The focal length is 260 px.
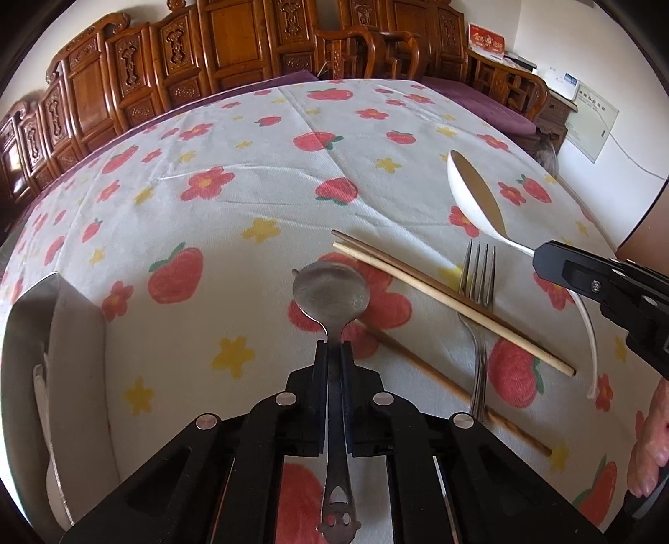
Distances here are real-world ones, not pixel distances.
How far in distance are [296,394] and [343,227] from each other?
4.99 inches

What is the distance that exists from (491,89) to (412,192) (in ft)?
4.114

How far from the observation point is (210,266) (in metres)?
0.163

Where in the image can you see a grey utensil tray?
[29,335]

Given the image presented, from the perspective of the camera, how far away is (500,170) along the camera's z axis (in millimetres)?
238

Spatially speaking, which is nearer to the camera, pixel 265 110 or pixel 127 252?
pixel 127 252

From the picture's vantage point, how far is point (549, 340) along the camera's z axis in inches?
5.19

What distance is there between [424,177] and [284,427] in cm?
23.0

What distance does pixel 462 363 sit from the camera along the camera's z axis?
0.129m

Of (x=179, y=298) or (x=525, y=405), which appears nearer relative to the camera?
(x=525, y=405)

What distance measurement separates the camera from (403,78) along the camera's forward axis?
57.0 centimetres

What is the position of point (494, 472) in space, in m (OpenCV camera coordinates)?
(0.043, 0.051, 0.045)

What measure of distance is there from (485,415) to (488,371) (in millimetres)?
26

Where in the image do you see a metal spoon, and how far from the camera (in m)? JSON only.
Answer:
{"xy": [331, 293], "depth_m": 0.143}

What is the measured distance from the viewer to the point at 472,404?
11.5 centimetres

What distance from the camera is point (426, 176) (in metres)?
0.218

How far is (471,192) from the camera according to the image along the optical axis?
11.4 centimetres

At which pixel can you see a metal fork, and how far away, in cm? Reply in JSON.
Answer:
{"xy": [478, 354], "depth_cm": 13.1}

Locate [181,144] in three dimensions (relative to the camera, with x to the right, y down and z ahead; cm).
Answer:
(-21.2, -19.5, 27.1)

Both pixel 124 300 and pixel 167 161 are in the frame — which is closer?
pixel 124 300
